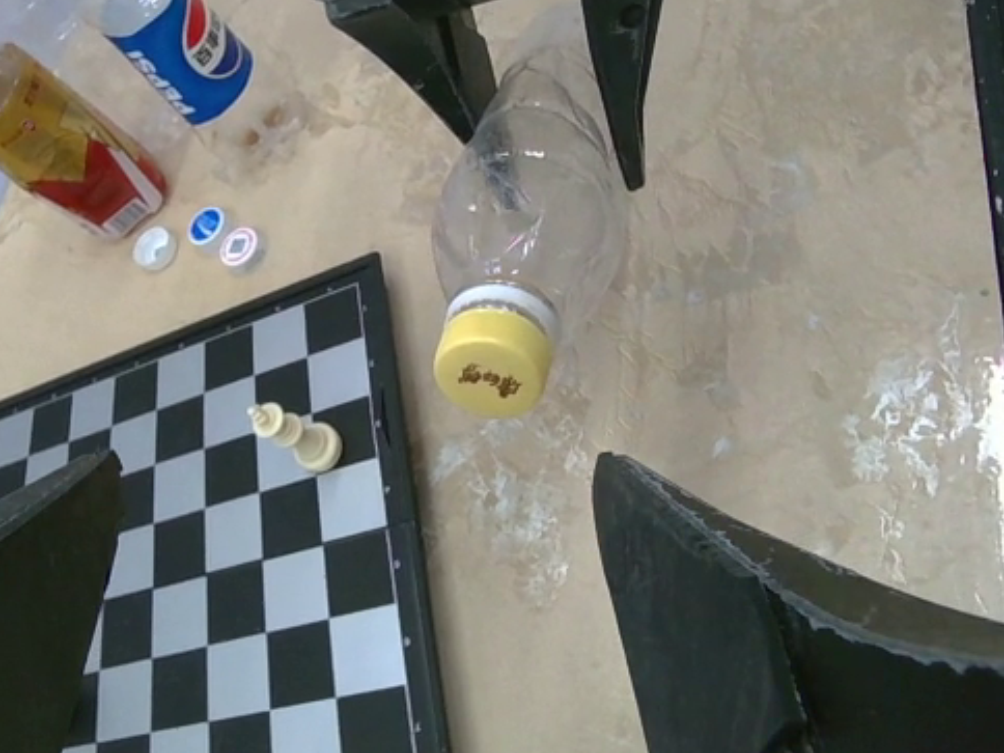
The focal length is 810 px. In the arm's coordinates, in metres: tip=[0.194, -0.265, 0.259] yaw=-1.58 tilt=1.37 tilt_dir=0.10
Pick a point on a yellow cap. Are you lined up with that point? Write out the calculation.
Yellow cap: at (494, 357)
Where the gripper would land if lowered vertically: (645, 648)
Offset right in the picture ≈ 0.012 m (as if seen from straight overhead; perspective puts the point's pixel left of the landing spot)
Offset up in the picture ≈ 0.044 m
Picture right, in the arm's axes = (cos(yaw), sin(yaw)) = (cos(-1.58), sin(-1.58)) = (-0.009, -1.000)
Picture up, in the arm's axes = (-sin(yaw), cos(yaw)) = (1.000, -0.009)
Move = offset right × picture right + offset up × picture up = 0.012 × (-0.009, -1.000) + 0.044 × (1.000, -0.009) = (0.044, -0.012) m
Target = tip + move = (0.194, -0.265) + (0.044, -0.012) = (0.238, -0.277) m
Length of the move = √(0.044² + (-0.012)²) = 0.046 m
Lined up (within 0.02 m)? 0.046 ≥ 0.02, so no
